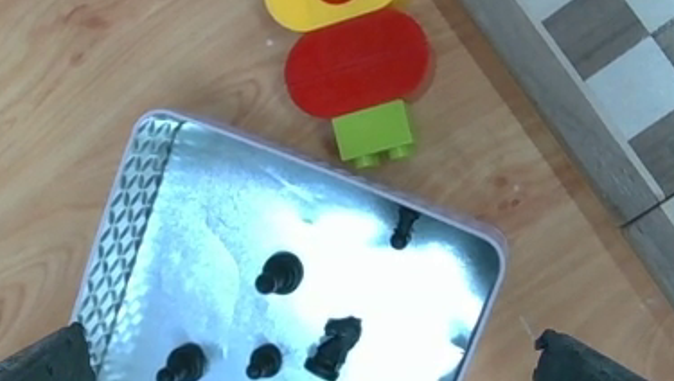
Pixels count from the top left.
Along the camera's viewing axis, the point at (369, 8) is 33.6 centimeters out.
Measured point to point, the point at (543, 144) and the point at (67, 130) are 23.8 centimeters apart.
Comparing the point at (513, 51) with the point at (67, 130), the nearer to the camera is the point at (513, 51).
The point at (369, 8) lies at a distance from the point at (261, 320) of about 15.7 centimeters.
distance from the point at (513, 51) to the point at (383, 133) is roughly 6.3 centimeters
Measured from the camera, the point at (543, 144) is 35.3 centimeters away.
Relative to the camera, the point at (329, 51) sits at a depth of 34.0 centimeters.
